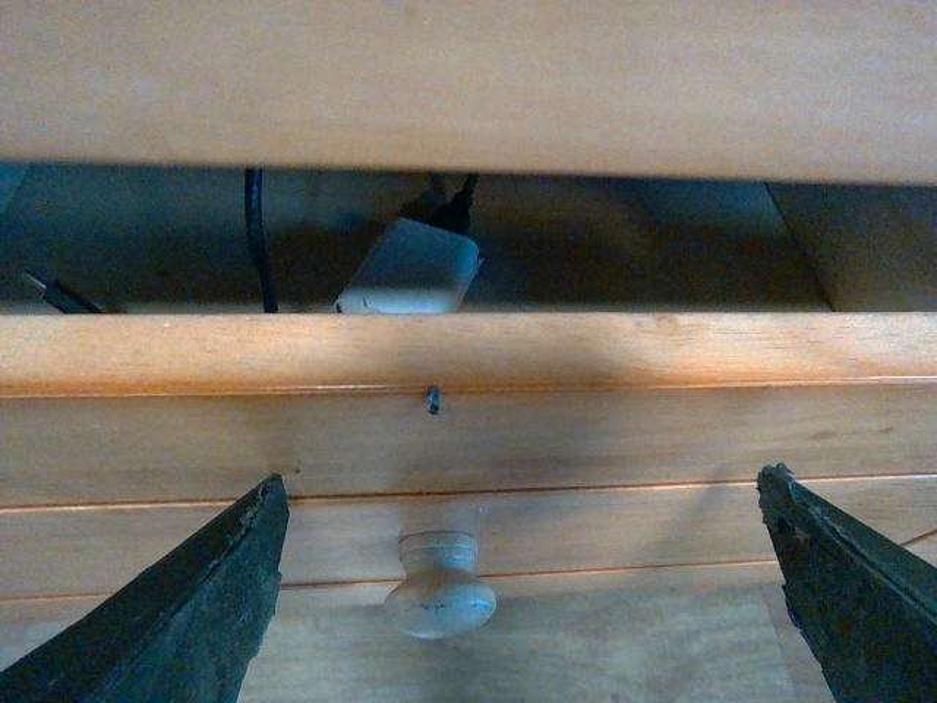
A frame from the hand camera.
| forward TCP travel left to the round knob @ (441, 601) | 0.006 metres |
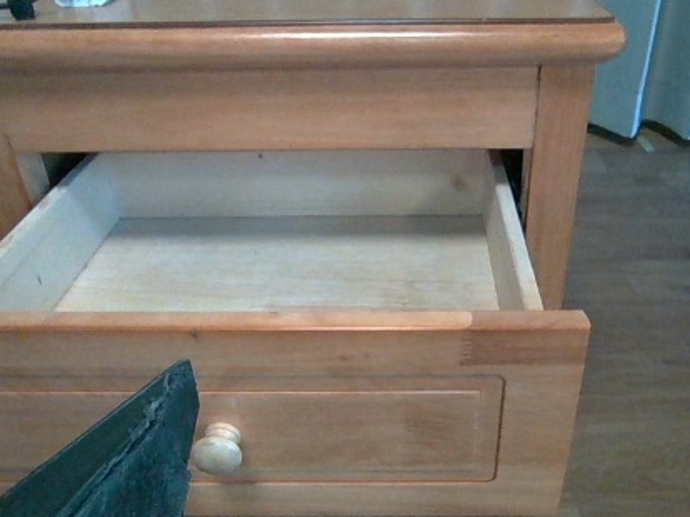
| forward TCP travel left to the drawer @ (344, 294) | 0.336 metres |
